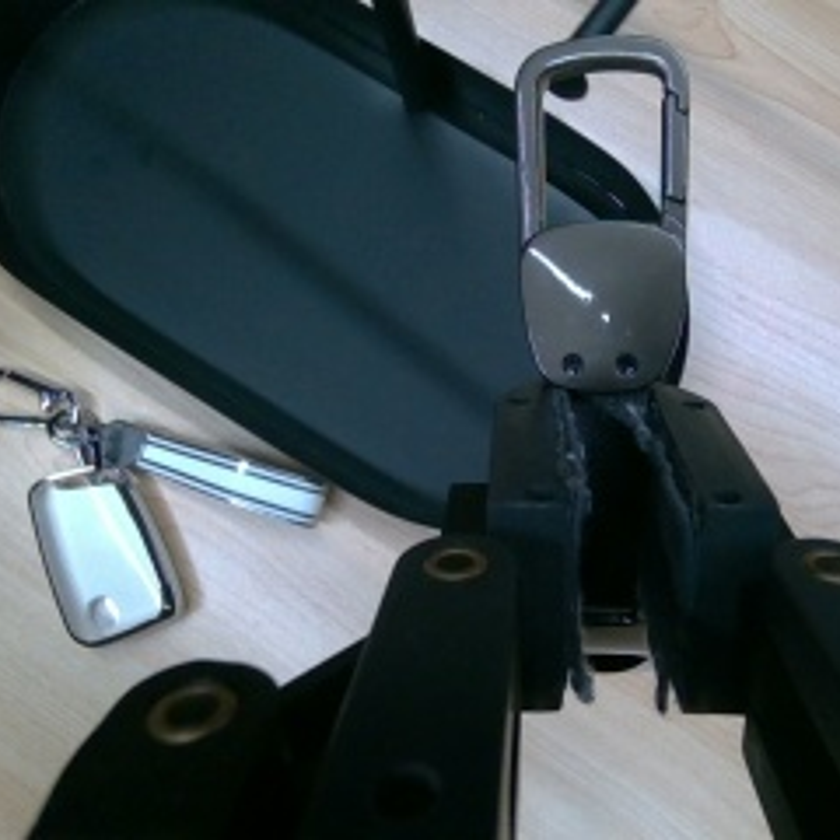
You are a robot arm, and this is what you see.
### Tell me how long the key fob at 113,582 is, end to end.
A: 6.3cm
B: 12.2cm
A: 6.3cm

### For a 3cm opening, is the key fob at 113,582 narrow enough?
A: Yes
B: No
B: No

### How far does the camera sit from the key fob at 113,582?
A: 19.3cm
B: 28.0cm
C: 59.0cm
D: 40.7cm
B: 28.0cm

